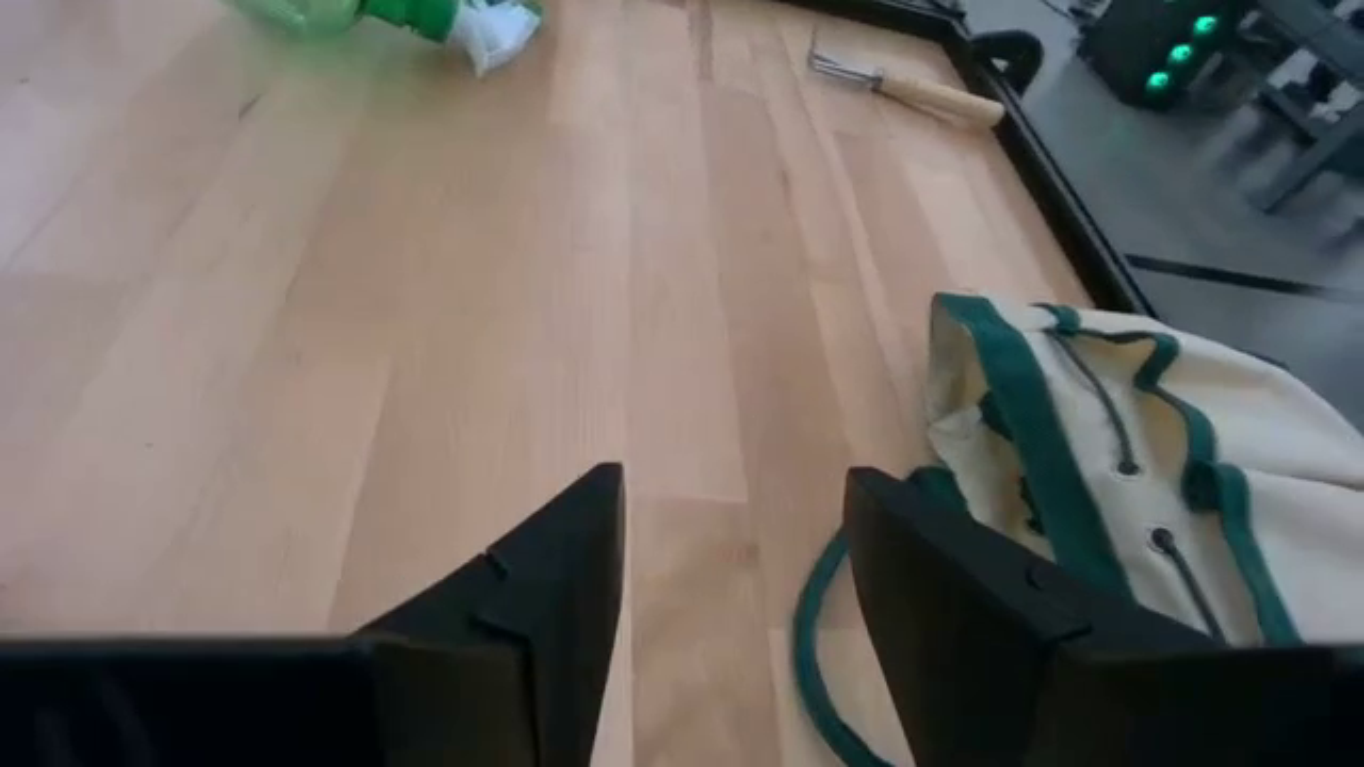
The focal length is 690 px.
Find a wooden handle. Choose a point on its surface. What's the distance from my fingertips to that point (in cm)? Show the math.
Where the fingertips would meet: at (749, 502), depth ≈ 10.9 cm
Wooden handle: at (917, 92), depth ≈ 52.4 cm
Ahead = object depth - fingertip depth = 52.4 - 10.9 = 41.5 cm
Right of the fingertips ≈ 16.9 cm
Down from the fingertips ≈ -24.1 cm
Distance = sqrt(ahead^2 + right^2 + down^2) = sqrt(41.5^2 + 16.9^2 + (-24.1)^2) = 50.9 cm
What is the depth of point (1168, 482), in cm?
22.8
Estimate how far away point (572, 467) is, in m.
0.263
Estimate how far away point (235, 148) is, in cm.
32.3
